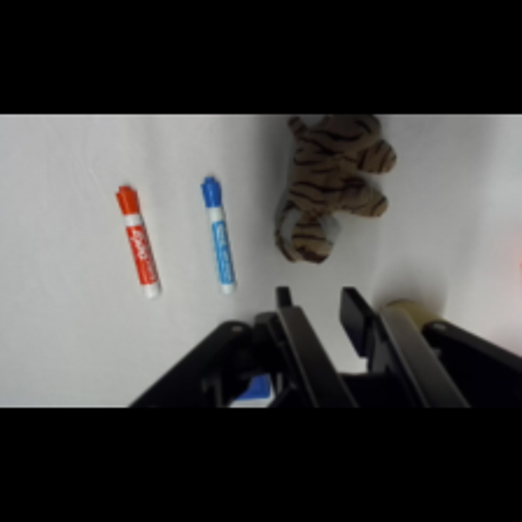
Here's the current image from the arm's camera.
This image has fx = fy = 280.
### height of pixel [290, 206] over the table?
around 1.4 inches

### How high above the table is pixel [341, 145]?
around 2.2 inches

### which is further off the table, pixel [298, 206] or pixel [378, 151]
pixel [298, 206]

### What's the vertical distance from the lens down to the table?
around 11.9 inches

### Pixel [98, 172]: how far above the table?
around 0.0 inches

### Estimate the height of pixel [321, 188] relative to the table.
around 1.9 inches

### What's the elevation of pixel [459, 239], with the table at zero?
around 0.0 inches

